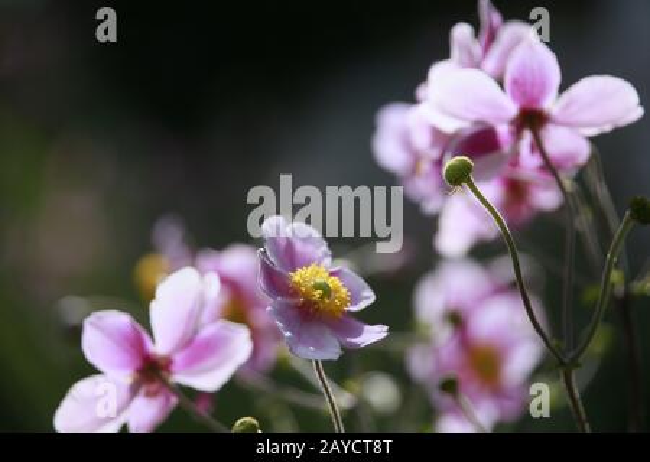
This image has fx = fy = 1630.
What distance is the point at (240,285) from the camera at in centimetres? Answer in a sentence.
The range from the camera to the point at (240,285) is 58.8 centimetres.
What distance is there between the point at (169,237) and the blurred pink flower seen at (533,103) in centimetres? Answer in a sentence.
The distance of the point at (169,237) from the blurred pink flower seen at (533,103) is about 17.2 centimetres.
I'd like the distance from the camera to the pale pink flower in focus seen at (153,358). Answer in centimetres. Answer in a sentence.
From the lens, the pale pink flower in focus seen at (153,358) is about 50.8 centimetres away.
If I'm looking through this camera, how far away is the green stem seen at (568,241) in centimetres? Answer in a sentence.
Relative to the camera, the green stem seen at (568,241) sits at a depth of 48.8 centimetres.
